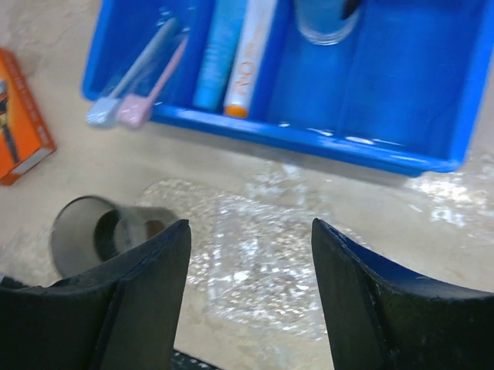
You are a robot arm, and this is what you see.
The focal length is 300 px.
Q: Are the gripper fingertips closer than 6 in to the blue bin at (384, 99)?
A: no
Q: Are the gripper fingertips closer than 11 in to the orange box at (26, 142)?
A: no
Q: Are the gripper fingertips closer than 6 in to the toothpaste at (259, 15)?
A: no
